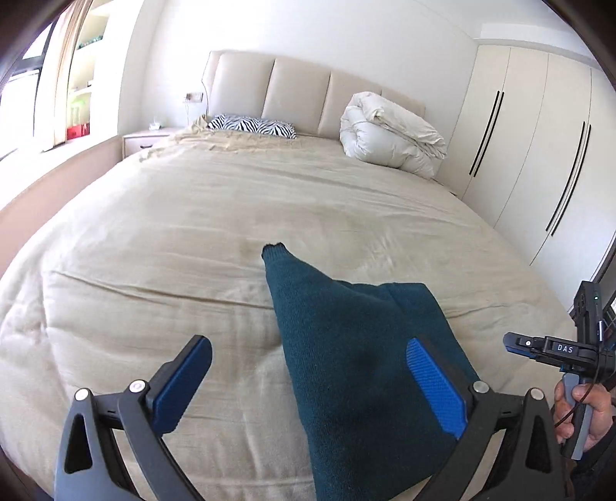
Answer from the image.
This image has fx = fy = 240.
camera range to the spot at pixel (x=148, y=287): 0.25m
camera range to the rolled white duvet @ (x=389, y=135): 1.24m
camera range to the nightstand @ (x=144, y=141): 1.36m
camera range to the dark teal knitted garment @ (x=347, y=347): 0.21m
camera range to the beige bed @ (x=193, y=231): 0.37m
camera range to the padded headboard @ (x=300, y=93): 1.51m
